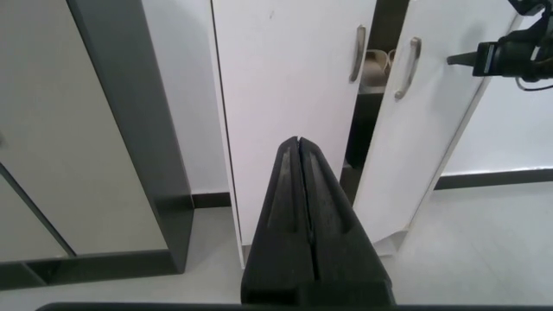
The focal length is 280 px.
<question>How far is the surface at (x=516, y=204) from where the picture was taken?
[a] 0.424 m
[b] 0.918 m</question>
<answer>[b]</answer>
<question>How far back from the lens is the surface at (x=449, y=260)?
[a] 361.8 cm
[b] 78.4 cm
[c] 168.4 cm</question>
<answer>[b]</answer>
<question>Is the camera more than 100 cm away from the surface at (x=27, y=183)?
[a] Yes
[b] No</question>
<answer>[b]</answer>
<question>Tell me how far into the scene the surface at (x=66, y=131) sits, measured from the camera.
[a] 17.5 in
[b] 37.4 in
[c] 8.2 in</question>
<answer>[a]</answer>
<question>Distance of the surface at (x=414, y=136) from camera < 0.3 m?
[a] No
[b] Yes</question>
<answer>[a]</answer>
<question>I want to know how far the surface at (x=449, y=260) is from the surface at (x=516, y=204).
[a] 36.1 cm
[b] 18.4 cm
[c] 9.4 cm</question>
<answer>[a]</answer>
